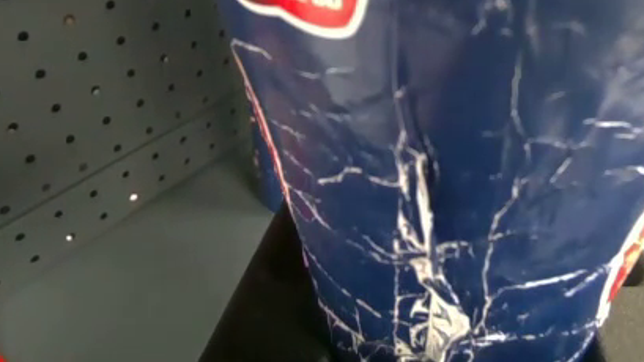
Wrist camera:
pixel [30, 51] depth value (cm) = 30.0
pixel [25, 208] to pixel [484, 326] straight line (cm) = 34.9
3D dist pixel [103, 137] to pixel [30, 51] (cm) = 7.6
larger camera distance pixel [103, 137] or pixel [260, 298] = pixel [103, 137]
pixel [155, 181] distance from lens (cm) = 41.6
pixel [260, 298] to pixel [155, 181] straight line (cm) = 35.5
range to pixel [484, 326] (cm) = 6.0
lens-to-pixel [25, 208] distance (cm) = 34.9
